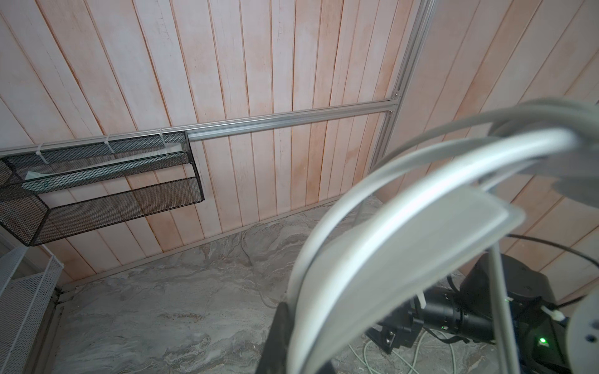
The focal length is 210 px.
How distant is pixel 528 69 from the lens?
50.6 cm

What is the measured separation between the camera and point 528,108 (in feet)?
0.217

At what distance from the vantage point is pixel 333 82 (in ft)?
2.226

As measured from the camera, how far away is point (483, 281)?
0.851ft

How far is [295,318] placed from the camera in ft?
0.252

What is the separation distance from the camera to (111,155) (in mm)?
468

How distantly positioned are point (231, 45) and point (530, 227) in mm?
900

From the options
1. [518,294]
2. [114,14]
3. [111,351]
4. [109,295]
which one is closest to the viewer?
[518,294]

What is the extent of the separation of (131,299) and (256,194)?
1.509 ft

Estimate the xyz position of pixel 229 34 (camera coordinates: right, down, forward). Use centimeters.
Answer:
(-15.2, -35.0, 49.8)

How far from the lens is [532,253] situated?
0.576m

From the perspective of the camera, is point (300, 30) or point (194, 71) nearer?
point (194, 71)

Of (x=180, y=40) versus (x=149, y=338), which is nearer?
(x=180, y=40)

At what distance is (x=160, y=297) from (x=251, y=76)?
62.8cm

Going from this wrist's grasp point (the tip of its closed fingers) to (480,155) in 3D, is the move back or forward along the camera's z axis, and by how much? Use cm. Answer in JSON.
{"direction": "back", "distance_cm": 3.6}

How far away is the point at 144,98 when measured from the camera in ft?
1.606

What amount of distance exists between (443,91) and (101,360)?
3.799 feet

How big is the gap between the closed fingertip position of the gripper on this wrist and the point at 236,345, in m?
0.539

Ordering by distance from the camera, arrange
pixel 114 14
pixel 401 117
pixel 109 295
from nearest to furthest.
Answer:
pixel 114 14, pixel 109 295, pixel 401 117

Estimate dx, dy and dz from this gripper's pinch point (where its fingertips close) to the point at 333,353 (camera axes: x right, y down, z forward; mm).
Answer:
(12, -8, -34)

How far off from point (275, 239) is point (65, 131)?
0.598 metres

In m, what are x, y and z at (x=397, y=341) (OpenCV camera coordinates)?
(0.145, 0.192, 0.289)

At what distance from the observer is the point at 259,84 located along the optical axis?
1.925 feet

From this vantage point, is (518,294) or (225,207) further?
(225,207)

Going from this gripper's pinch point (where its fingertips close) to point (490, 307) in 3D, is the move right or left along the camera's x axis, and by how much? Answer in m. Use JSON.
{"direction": "right", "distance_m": 0.248}

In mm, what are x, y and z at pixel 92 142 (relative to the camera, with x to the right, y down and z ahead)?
(-428, -101, 449)

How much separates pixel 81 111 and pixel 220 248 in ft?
1.591
